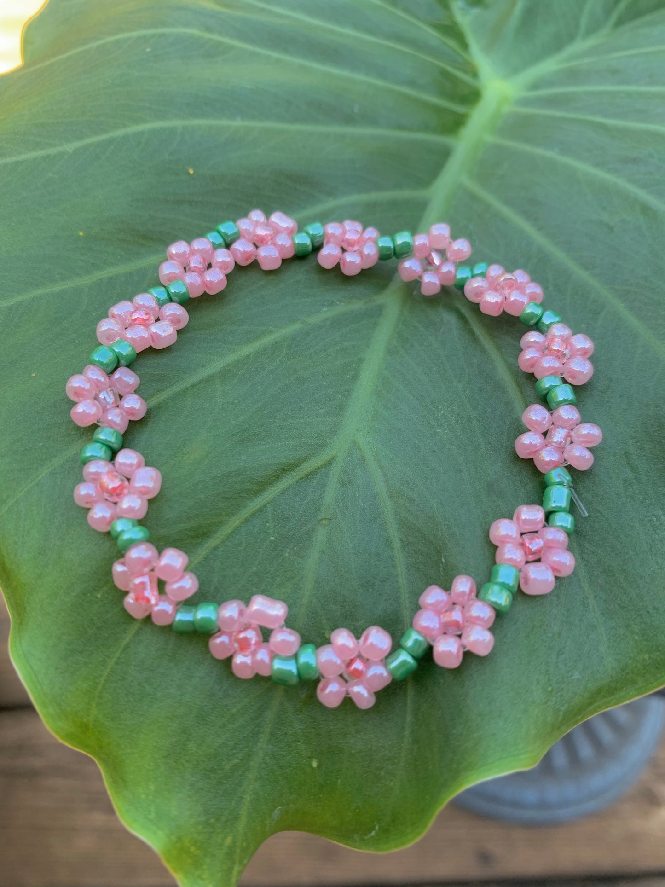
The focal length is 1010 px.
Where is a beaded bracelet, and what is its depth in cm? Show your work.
Pixel: (439, 608)
Endpoints: (75, 422), (572, 489)
Size in pixels = sqrt((572 - 75)**2 + (489 - 422)**2) = 501 px
Real size ~ 6.6 cm
Distance from the camera = focal length * real size / size in pixels = 1010 * 6.6 / 501 = 13.3 cm
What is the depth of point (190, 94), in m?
0.149
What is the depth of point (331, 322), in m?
0.143
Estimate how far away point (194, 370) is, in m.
0.140
